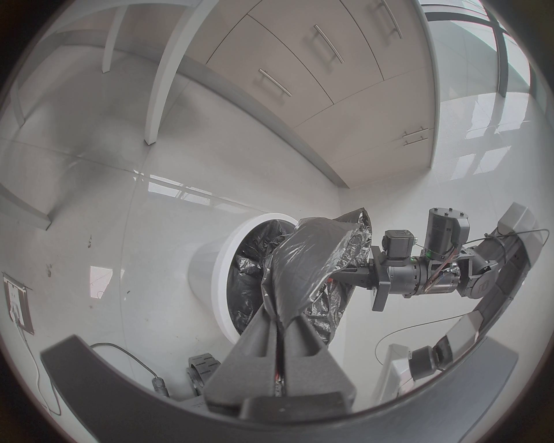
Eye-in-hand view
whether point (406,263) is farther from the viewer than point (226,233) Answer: No.
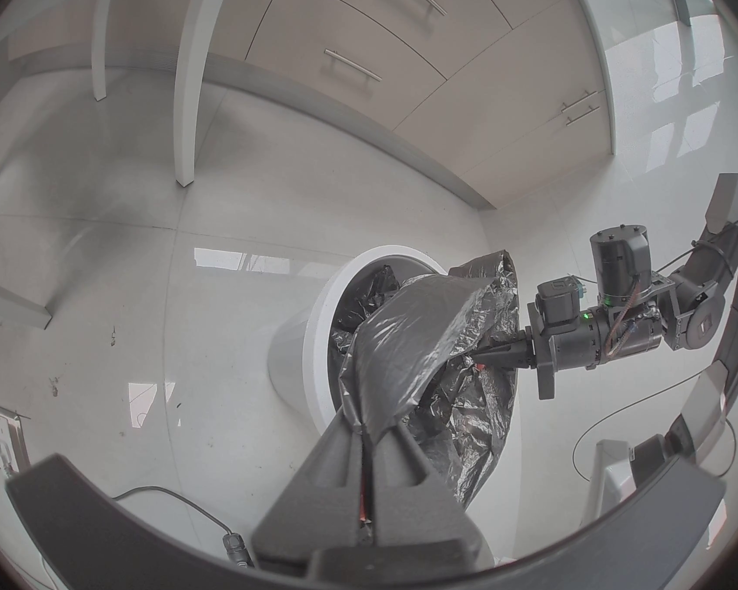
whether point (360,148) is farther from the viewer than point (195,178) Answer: Yes.
